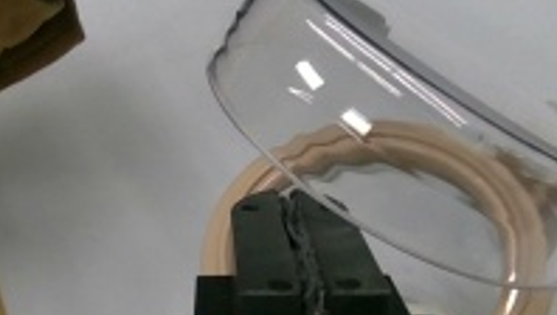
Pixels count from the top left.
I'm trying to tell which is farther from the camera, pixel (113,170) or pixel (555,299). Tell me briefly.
The more distant is pixel (113,170).
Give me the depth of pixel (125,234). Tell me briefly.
Approximately 26.5 centimetres.
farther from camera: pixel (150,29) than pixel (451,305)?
Yes
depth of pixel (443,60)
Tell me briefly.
31.1 centimetres from the camera.
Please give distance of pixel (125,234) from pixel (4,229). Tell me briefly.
Estimated: 6.1 centimetres.
